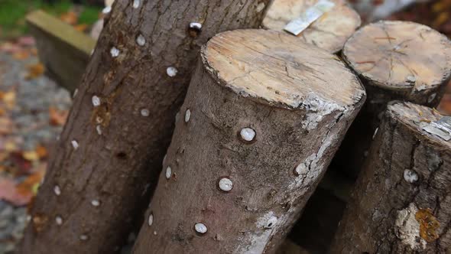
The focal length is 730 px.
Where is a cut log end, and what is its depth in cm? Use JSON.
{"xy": [280, 70], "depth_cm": 55.8}
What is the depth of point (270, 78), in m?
0.55
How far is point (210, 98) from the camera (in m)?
0.55
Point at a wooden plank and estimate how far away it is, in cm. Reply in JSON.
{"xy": [60, 48], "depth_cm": 81.4}
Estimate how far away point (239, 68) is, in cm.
54.9
